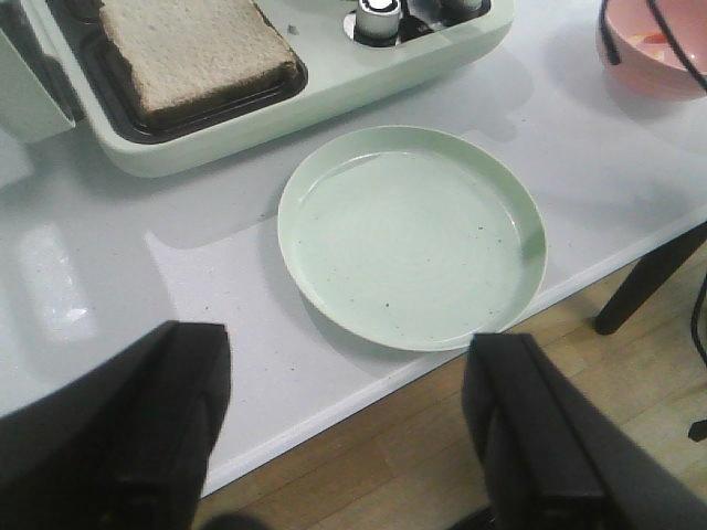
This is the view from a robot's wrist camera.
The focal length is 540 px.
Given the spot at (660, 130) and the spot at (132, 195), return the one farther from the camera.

the spot at (660, 130)

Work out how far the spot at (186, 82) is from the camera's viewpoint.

~35.1 centimeters

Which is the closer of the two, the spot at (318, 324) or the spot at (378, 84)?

the spot at (318, 324)

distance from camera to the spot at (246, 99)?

~36.7 centimeters

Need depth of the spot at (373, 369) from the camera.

~33.1 centimeters

